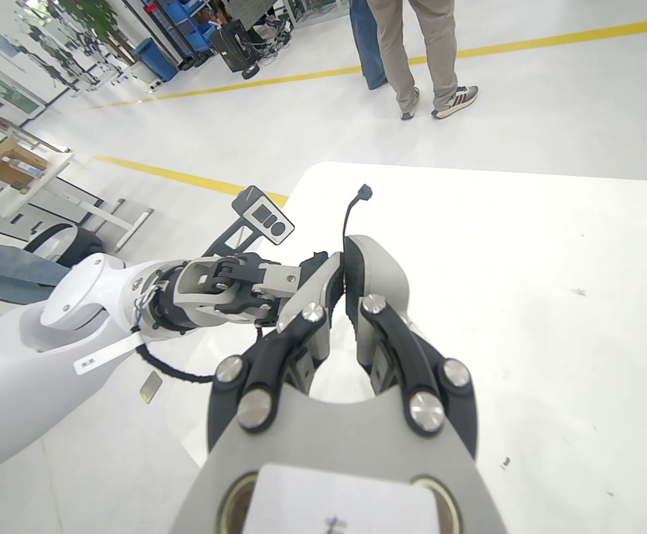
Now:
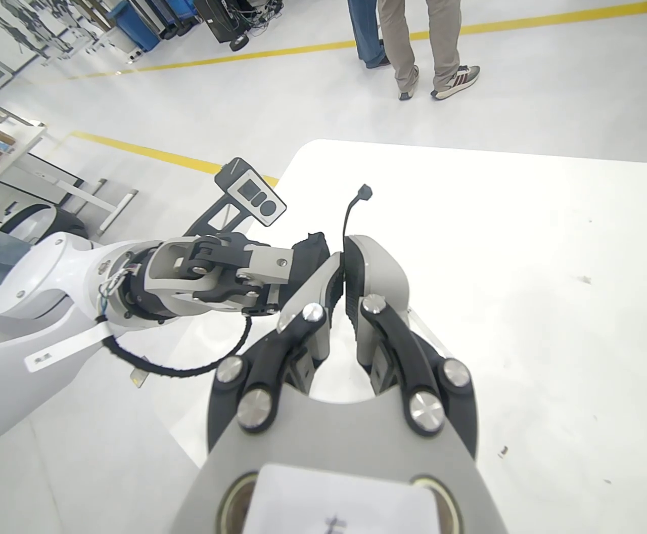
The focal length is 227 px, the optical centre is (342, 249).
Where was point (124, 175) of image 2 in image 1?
[141, 195]
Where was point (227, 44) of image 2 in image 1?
[239, 73]
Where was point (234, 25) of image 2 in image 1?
[246, 56]
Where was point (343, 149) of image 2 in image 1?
[347, 170]
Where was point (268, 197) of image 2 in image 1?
[278, 219]
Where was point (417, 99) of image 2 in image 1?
[418, 119]
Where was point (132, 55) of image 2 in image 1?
[152, 85]
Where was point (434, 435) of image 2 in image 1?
on the gripper
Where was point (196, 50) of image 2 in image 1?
[211, 79]
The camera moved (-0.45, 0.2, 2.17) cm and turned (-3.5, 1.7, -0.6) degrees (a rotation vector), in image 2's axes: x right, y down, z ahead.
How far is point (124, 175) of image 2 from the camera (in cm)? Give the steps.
Match in image 1: (141, 195)
Lens distortion: small
With the camera's turn undone = (141, 195) rotated by (3.5, -1.7, 0.6) degrees = (126, 176)
Parallax in x = 126 - 124 = 2 px, too small to triangulate
Estimated depth ≈ 233.6 cm
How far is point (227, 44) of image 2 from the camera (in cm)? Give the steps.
Match in image 1: (239, 73)
Lens distortion: small
With the camera's turn undone = (239, 73) rotated by (3.5, -1.7, 0.6) degrees = (227, 46)
Parallax in y = 46 - 44 = 2 px, too small to triangulate
Estimated depth ≈ 298.2 cm
